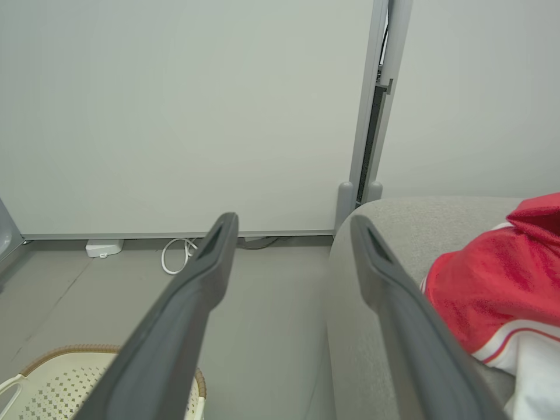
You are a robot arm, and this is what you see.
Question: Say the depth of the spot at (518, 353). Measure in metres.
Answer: ~0.207 m

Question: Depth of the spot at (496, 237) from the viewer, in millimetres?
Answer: ~247 mm

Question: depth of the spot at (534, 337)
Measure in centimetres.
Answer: ~20.0 cm

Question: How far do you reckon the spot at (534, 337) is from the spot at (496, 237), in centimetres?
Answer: ~8.7 cm

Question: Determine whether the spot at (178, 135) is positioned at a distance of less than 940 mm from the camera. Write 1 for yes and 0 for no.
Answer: 1

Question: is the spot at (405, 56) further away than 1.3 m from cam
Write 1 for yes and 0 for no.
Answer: 0

